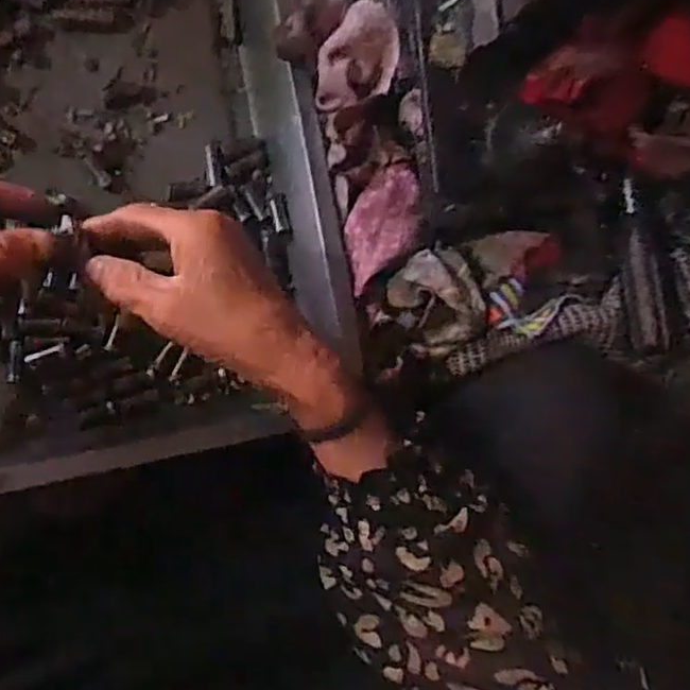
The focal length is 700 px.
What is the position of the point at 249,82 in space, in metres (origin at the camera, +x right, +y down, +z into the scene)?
(-0.062, -0.169, 0.449)

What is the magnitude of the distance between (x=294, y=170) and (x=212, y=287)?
0.145m

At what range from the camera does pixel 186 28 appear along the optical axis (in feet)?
1.430

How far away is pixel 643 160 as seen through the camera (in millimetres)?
448

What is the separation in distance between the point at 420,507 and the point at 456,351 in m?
0.132

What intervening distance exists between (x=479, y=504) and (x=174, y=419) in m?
0.182

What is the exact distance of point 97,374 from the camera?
399 mm

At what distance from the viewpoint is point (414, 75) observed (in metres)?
0.410

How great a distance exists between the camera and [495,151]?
41.8 cm

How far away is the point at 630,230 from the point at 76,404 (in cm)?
35.0

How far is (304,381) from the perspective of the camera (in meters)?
0.314

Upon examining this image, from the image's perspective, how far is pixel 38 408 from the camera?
387 mm

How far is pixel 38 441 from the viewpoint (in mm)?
386

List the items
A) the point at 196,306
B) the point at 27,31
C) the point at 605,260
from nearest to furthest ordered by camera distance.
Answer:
1. the point at 196,306
2. the point at 27,31
3. the point at 605,260

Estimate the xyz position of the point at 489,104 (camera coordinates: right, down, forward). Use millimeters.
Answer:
(79, -135, 413)

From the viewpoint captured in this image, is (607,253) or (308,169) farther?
(607,253)

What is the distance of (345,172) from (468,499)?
202 millimetres

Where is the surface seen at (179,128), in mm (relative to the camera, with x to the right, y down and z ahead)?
(-105, -136, 433)

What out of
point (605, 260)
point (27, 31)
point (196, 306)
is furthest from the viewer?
point (605, 260)

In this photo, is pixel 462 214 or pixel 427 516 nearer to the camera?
pixel 427 516

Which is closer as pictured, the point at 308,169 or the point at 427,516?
the point at 427,516

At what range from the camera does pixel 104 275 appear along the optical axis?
12.57 inches

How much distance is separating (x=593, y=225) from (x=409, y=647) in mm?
275
